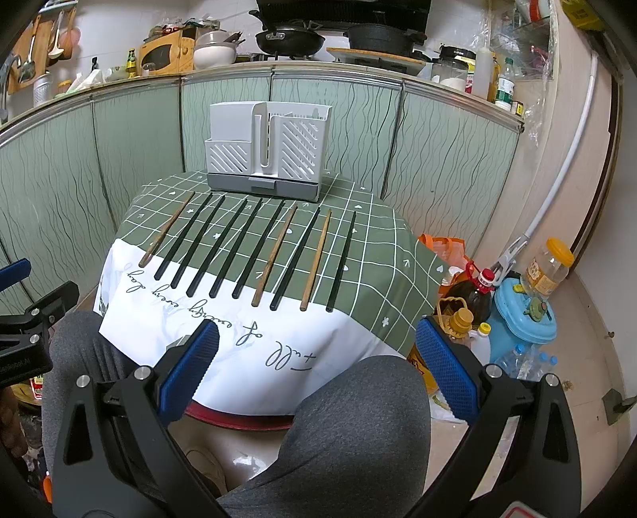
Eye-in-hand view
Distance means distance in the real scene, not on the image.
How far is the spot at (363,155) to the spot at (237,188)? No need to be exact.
About 49 cm.
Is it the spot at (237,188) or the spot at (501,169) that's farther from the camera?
The spot at (501,169).
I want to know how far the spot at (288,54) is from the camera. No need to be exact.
About 83 cm.
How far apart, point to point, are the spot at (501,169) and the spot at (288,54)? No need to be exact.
About 100 cm.
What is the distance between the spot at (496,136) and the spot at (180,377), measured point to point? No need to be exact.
About 93 cm.
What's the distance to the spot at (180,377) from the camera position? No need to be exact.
About 7 cm.
